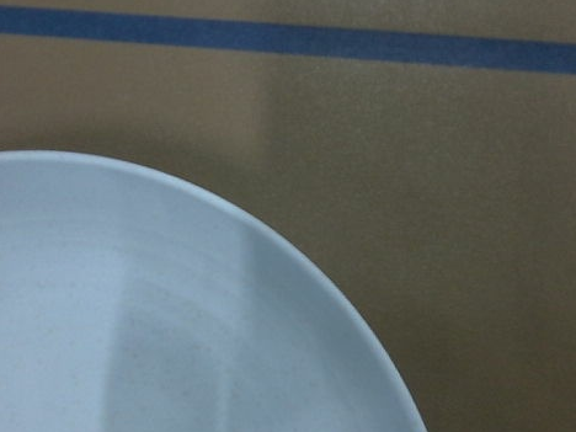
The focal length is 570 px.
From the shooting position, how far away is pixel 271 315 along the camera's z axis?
16.4cm

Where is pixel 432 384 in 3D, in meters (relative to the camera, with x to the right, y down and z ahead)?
(0.044, 0.051, 0.170)

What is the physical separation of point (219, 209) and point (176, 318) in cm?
4.1

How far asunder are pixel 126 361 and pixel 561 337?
0.134 meters

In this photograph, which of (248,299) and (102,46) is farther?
(102,46)

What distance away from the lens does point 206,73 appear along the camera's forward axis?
0.191 m

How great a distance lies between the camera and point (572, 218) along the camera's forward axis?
17.2cm

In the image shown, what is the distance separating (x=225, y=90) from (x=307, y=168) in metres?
0.038

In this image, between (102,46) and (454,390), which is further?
(102,46)

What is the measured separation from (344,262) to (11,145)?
11.8 cm

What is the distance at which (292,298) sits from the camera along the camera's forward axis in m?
0.159

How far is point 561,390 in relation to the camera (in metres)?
0.166

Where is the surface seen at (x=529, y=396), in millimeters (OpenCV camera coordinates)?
(73, 54, 167)

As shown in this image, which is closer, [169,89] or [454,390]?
[454,390]

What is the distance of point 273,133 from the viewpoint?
18.6 cm

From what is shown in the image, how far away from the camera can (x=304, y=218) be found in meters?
0.181

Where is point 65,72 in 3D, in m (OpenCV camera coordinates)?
(-0.075, -0.049, 0.197)

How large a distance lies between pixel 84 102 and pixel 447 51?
0.397 feet

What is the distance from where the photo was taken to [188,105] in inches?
7.50

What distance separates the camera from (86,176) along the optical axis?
0.165 meters

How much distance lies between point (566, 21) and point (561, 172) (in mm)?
50
